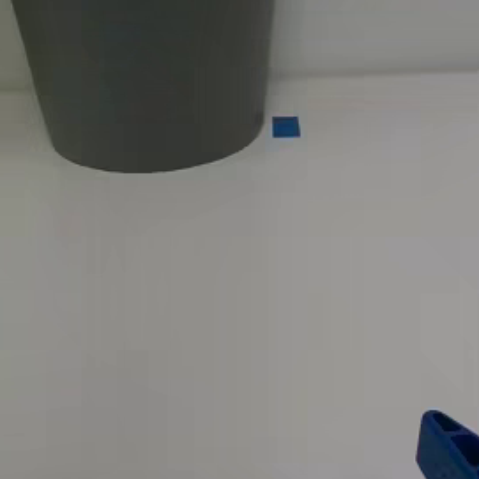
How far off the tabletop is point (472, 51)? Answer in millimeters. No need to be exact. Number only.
16
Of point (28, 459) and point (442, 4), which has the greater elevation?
point (442, 4)
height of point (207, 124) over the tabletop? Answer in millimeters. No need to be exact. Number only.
28
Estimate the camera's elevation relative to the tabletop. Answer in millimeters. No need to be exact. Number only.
198
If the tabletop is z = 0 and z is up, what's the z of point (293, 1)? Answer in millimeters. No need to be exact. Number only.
64
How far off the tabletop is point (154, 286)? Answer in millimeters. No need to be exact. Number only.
0
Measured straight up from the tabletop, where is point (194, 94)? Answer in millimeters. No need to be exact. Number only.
51
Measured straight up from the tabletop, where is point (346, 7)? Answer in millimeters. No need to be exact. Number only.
56
